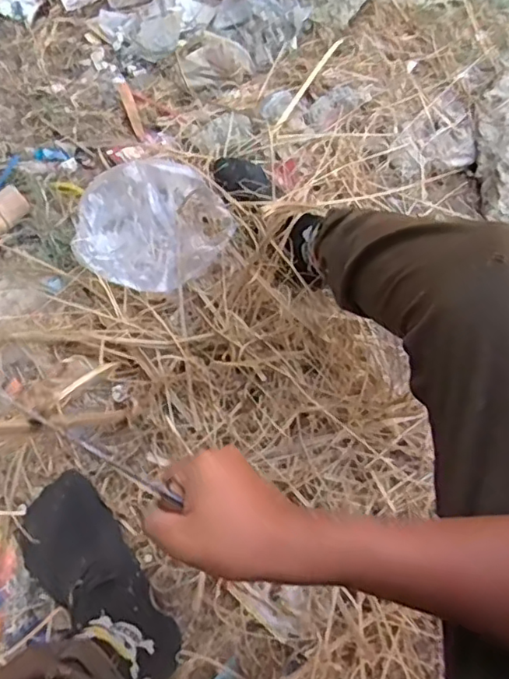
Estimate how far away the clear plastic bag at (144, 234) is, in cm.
80.7
